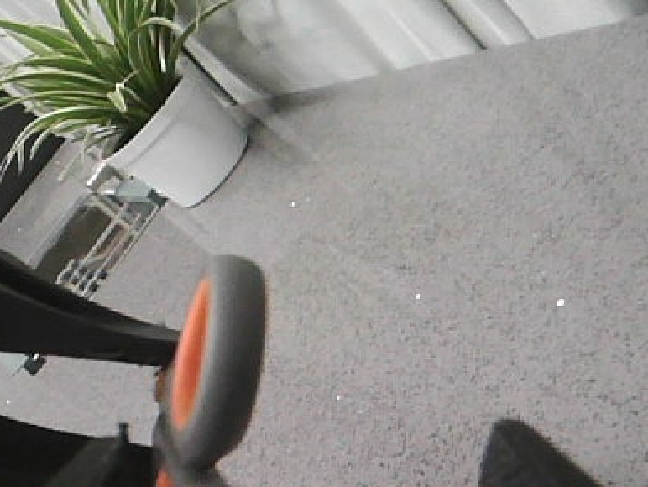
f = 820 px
**Question:** What is the depth value of the surface at column 34, row 288? A rough figure will do. Say it as you would aloud.
**Answer:** Twenty-four centimetres

**Question:** For this image, determine the depth of the surface at column 214, row 331. A rough figure will do. Say it as you would aloud.
**Answer:** Fourteen centimetres

**Question:** Figure out whether the surface at column 229, row 284 or the surface at column 197, row 136 is nearer the camera.
**Answer:** The surface at column 229, row 284

**Question:** the depth at the surface at column 282, row 101? A rough figure will do. Say it as you would aloud.
**Answer:** One hundred fifteen centimetres

**Question:** In this picture, how far from the camera is the surface at column 210, row 331? A rough figure will do. Say it as you would aloud.
**Answer:** Fourteen centimetres

**Question:** Distance of the surface at column 210, row 331 relative to the surface at column 469, row 150? A rough figure will do. Say it as you would aloud.
**Answer:** Fifty-seven centimetres

**Question:** What is the depth value of the surface at column 469, row 150? A rough figure will do. Say it as you would aloud.
**Answer:** Sixty-nine centimetres

